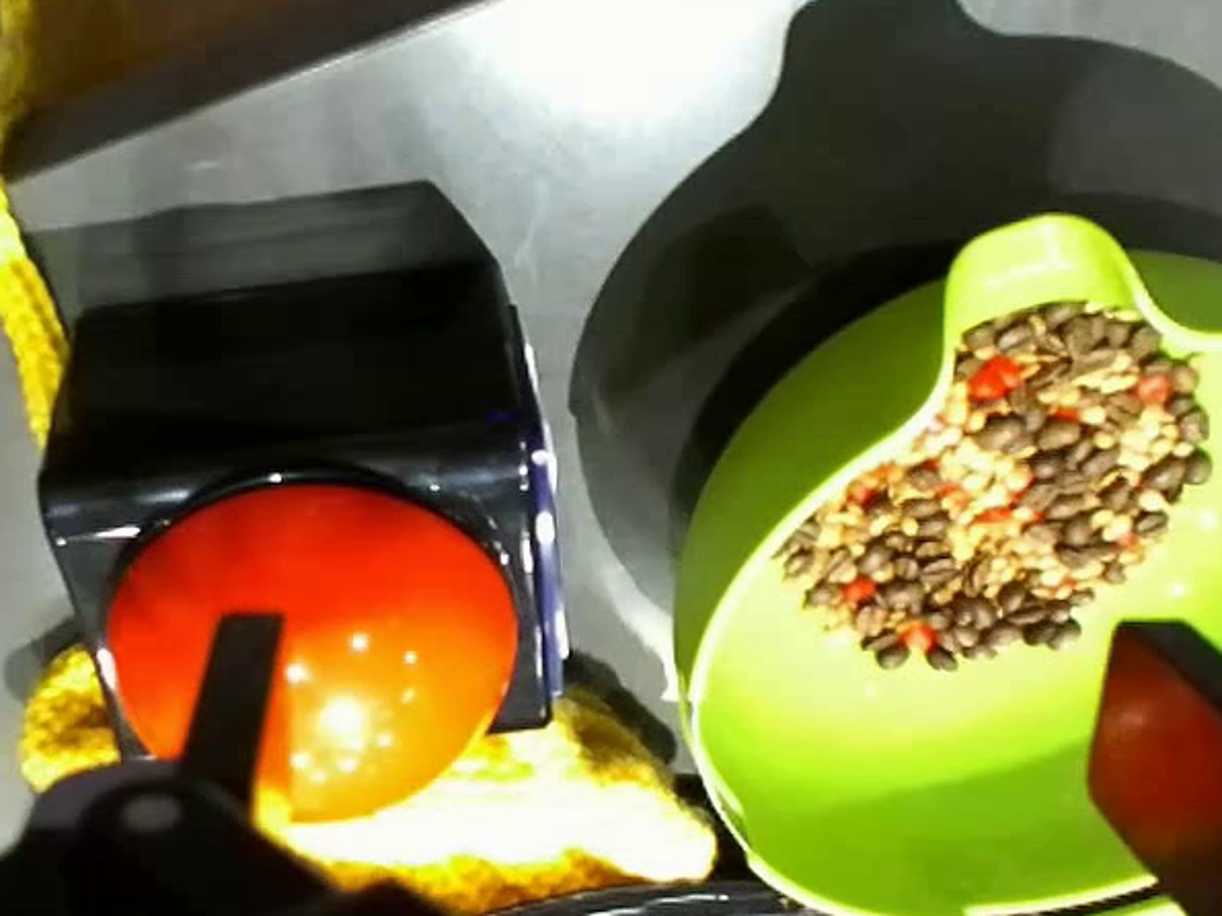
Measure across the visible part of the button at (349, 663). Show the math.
Actual size: about 8.3 cm
Edge pixels: (142, 550), (481, 735)
Size in the image = sqrt((481 - 142)^2 + (735 - 550)^2) = 386 px
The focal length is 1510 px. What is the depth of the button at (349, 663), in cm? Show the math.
Distance = focal length * actual size / size in the image = 1510 * 8.3 / 386 = 32.5 cm
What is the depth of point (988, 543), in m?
0.425
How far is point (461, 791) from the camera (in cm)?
41.2
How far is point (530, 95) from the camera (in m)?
0.350
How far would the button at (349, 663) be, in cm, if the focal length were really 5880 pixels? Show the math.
Distance = focal length * actual size / size in the image = 5880 * 8.3 / 386 = 126.4 cm
